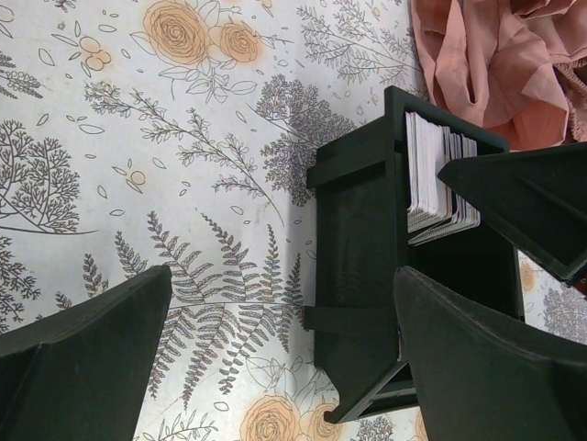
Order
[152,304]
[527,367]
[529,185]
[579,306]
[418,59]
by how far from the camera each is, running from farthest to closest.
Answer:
1. [579,306]
2. [418,59]
3. [529,185]
4. [152,304]
5. [527,367]

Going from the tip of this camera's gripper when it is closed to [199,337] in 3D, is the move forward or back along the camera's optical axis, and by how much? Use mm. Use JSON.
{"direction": "forward", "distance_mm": 60}

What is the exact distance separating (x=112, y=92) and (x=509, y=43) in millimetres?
379

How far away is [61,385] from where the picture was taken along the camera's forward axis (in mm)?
77

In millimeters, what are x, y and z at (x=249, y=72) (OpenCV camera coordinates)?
(-29, -95, 254)

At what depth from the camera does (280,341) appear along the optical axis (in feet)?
0.774

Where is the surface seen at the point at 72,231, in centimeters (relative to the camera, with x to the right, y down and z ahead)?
(-10.3, 0.5, 18.2)

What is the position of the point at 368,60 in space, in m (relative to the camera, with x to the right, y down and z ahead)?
(0.061, -0.131, 0.324)

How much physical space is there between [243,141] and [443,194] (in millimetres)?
121

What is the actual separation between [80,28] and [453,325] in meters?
0.219

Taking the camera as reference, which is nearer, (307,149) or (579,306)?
(307,149)

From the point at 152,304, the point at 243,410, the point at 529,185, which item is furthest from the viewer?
the point at 243,410

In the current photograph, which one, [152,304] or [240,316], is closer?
[152,304]

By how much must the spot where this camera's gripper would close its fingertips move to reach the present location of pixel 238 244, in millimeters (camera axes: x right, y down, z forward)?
(-28, -6, 82)

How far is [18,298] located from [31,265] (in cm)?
1.4

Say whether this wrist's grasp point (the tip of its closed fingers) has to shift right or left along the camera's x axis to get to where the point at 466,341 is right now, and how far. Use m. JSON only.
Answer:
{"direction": "right", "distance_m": 0.044}

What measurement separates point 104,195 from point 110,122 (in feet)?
0.125

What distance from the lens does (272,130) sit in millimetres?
258

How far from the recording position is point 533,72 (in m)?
0.345

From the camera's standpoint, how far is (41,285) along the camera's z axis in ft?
0.564

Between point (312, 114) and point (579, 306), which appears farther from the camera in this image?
point (579, 306)

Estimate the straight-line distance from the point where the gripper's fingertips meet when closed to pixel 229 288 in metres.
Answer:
0.083

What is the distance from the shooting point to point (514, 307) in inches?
9.68

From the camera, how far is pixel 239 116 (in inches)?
9.65

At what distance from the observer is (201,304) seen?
0.696ft

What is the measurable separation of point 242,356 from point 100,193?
0.378ft

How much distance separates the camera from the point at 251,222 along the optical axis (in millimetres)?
238
